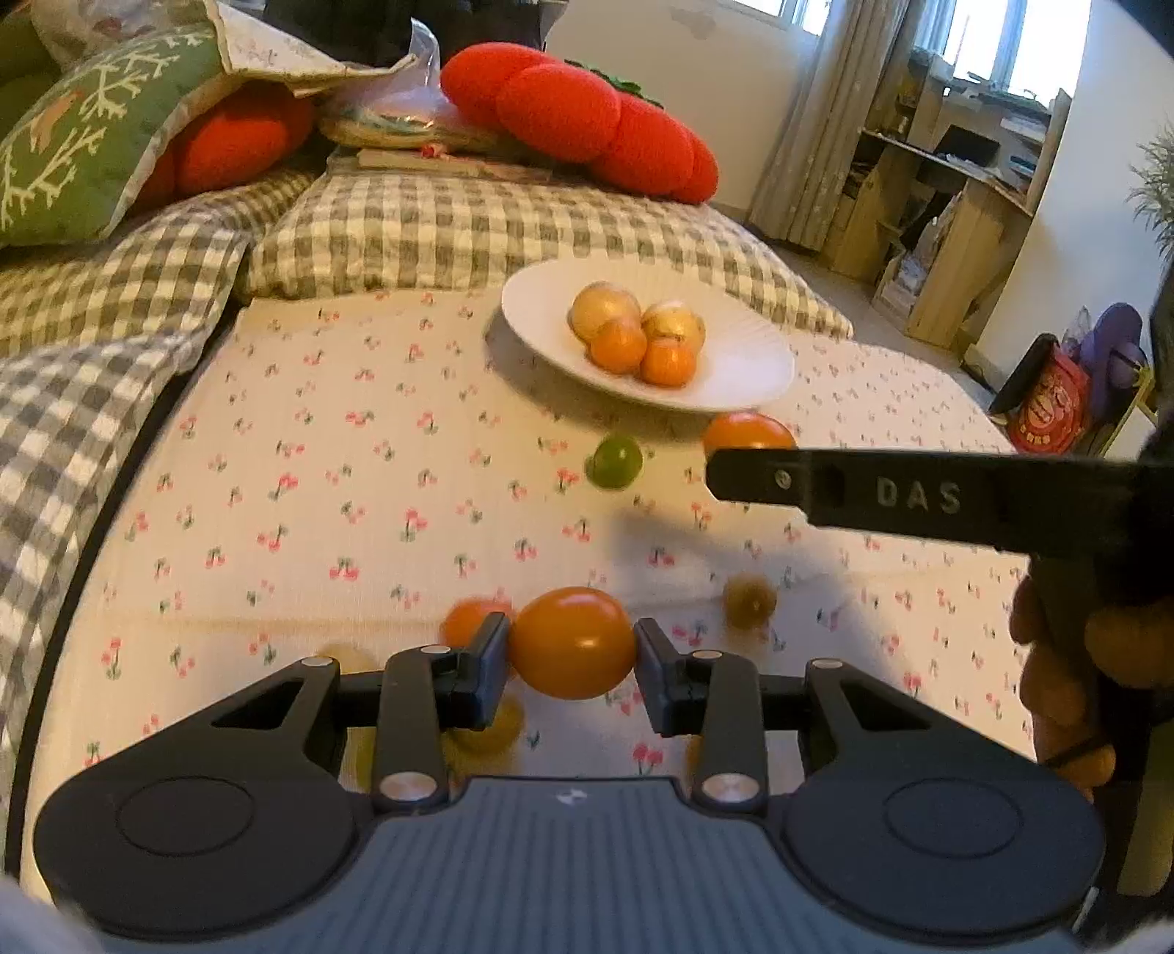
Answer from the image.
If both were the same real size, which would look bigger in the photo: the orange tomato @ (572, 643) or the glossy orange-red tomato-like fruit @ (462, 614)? The orange tomato.
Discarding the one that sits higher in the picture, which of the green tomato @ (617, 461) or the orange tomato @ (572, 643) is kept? The orange tomato.
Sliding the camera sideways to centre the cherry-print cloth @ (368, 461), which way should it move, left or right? Left.
